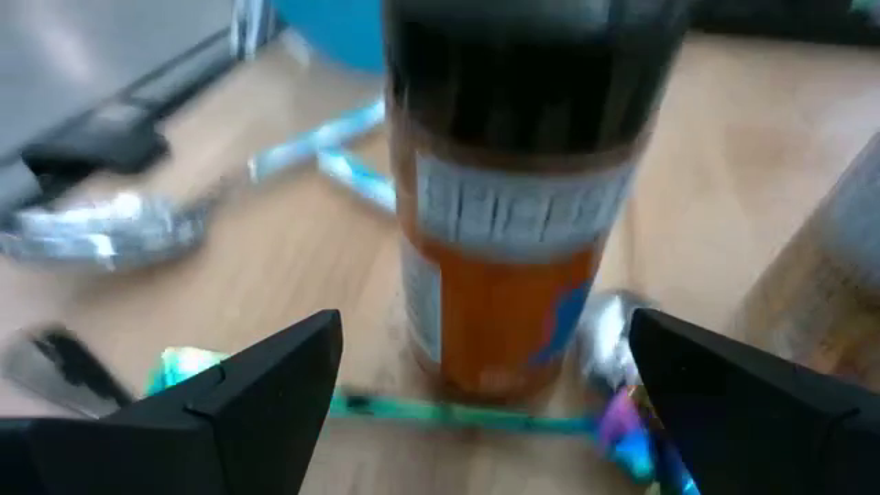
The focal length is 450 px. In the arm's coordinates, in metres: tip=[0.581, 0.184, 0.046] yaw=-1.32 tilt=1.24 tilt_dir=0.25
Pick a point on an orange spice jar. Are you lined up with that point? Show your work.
Orange spice jar: pixel (530, 206)
Where the gripper would land, going straight down: (480, 383)
Offset right in the picture ≈ 0.003 m
Offset up in the picture ≈ -0.019 m (as if seen from straight overhead; perspective puts the point's pixel above the landing spot)
Picture right, in the arm's axes = (cos(yaw), sin(yaw)) = (cos(-1.32), sin(-1.32)) = (0.248, -0.969)
Picture up, in the arm's axes = (-sin(yaw), cos(yaw)) = (0.969, 0.248)
Move = offset right · picture right + offset up · picture up = 0.003 · (0.248, -0.969) + (-0.019) · (0.969, 0.248) = (-0.018, -0.008) m
Goal = tip + move = (0.581, 0.184) + (-0.018, -0.008) = (0.563, 0.176) m
Length of the move = √((-0.018)² + (-0.008)²) = 0.01970 m
Lined up (within 0.02 m)? 0.01970 < 0.02, so yes
